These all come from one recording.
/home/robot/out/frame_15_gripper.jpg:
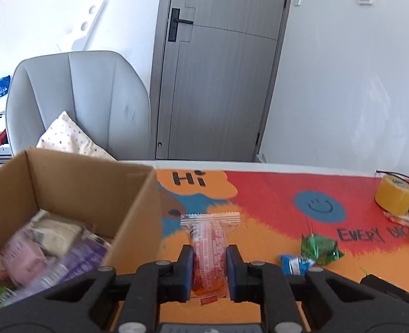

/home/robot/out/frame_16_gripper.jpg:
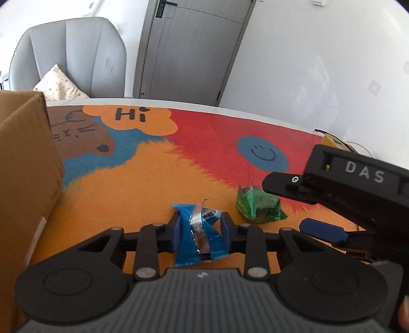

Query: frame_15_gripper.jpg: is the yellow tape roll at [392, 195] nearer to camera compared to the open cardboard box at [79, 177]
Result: No
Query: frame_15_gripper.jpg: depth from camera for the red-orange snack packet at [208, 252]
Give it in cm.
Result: 13.6 centimeters
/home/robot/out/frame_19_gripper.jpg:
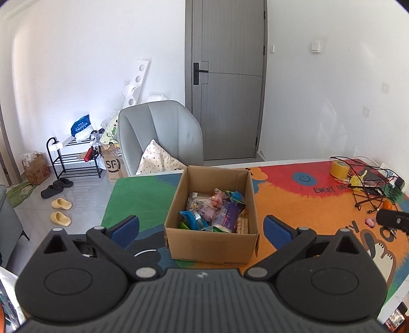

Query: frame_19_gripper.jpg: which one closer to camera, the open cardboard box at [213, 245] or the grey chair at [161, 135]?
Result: The open cardboard box
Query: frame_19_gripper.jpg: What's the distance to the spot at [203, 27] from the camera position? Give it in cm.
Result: 148.0 centimeters
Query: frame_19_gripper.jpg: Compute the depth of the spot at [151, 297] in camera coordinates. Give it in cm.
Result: 4.7 centimeters
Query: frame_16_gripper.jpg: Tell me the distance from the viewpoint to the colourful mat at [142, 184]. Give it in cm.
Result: 18.9 centimeters
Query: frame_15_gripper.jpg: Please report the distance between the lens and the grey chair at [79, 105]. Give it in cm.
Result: 76.5 centimeters
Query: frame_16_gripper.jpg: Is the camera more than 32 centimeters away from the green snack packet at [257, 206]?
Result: No
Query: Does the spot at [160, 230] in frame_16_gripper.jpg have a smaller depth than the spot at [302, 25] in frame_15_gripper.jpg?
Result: Yes
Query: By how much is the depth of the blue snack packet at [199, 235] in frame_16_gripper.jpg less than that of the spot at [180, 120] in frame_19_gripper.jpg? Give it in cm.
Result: 88.0 centimeters
